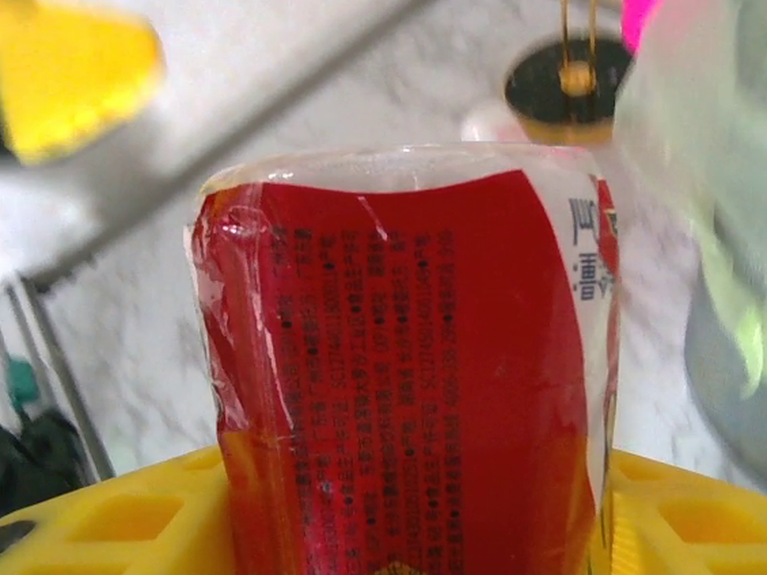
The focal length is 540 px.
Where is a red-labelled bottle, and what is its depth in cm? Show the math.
Location: (409, 383)
Opposite edges: (209, 364), (615, 364)
Size in the image = 615 - 209 = 406 px
Physical size ≈ 4.9 cm
Distance = focal length · physical size / size in the image = 540 · 4.9 / 406 = 6.5 cm
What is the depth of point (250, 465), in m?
0.063
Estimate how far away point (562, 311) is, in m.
0.061
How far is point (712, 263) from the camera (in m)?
0.214
